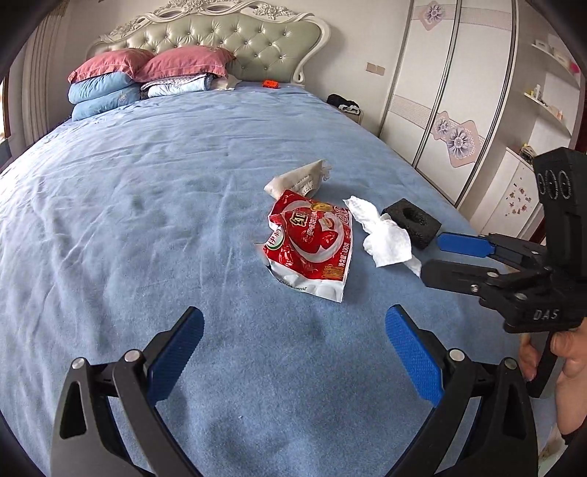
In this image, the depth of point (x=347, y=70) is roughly 60.8 in.
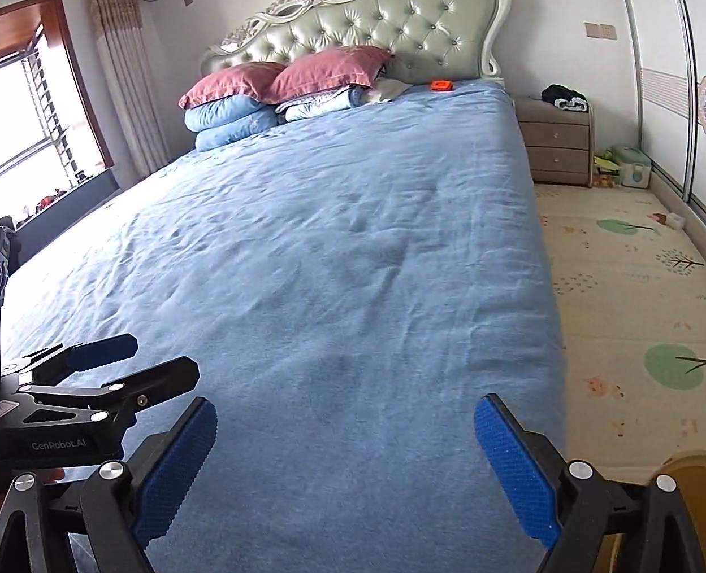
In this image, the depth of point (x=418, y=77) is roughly 66.5 in.
